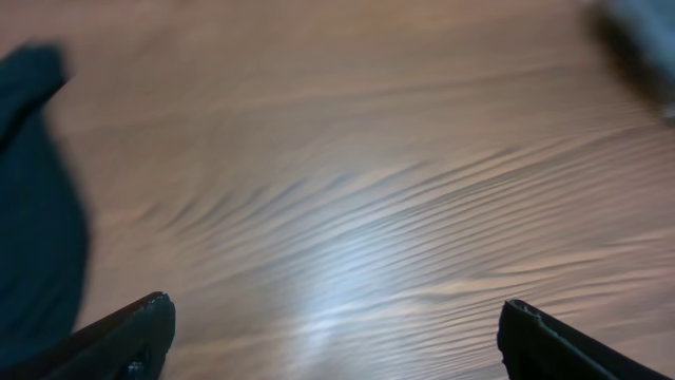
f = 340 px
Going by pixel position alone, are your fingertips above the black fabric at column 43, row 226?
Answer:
No.
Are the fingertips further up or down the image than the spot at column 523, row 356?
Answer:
In the image, the fingertips appear further up.
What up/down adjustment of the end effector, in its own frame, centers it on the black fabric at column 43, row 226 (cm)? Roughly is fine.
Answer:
It's 8 cm down.
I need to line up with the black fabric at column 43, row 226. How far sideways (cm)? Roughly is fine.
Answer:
It comes to 24 cm to the left.
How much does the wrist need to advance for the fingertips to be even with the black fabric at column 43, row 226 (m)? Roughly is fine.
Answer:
It's 0.16 m.
